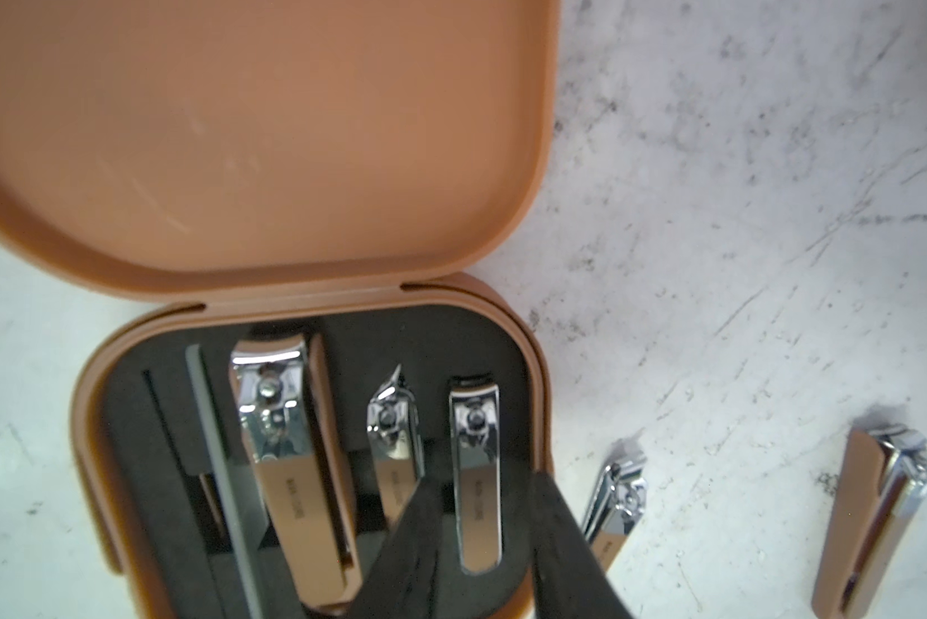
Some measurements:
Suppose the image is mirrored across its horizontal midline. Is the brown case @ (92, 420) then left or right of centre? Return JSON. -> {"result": "left"}
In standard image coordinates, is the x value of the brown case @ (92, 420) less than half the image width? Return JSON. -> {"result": "yes"}
